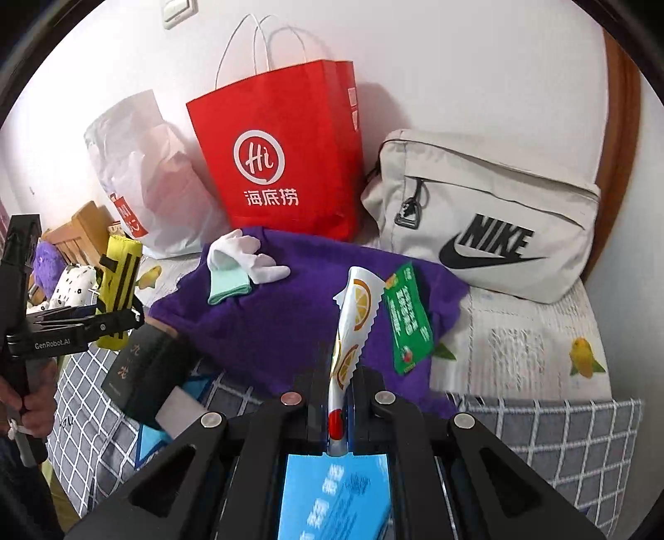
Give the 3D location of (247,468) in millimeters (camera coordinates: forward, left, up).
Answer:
(45, 21, -43)

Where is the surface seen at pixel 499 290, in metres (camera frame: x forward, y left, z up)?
(0.290, -0.214, -0.010)

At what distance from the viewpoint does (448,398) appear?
0.701ft

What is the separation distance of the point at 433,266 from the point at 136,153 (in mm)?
469

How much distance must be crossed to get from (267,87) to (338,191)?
169 millimetres

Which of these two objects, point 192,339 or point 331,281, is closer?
point 192,339

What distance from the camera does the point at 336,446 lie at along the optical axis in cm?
7.7

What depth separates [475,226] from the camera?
260 millimetres

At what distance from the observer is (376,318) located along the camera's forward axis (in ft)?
0.963

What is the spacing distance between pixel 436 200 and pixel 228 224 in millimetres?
374

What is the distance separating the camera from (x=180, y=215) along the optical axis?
1.219 ft

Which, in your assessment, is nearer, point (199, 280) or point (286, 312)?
point (286, 312)

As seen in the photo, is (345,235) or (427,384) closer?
(427,384)

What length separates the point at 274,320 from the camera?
30.6cm

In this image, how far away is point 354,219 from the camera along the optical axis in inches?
14.65

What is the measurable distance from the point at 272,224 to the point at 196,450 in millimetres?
379

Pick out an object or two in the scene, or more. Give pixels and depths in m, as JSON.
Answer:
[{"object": "white sock", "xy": [245, 262], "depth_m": 0.322}, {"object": "blue packet", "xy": [336, 495], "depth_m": 0.127}, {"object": "purple garment", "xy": [291, 315], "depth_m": 0.309}, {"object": "green sachet", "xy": [408, 320], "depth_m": 0.257}, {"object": "orange-slice sachet", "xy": [352, 320], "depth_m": 0.092}]

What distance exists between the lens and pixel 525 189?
232 millimetres
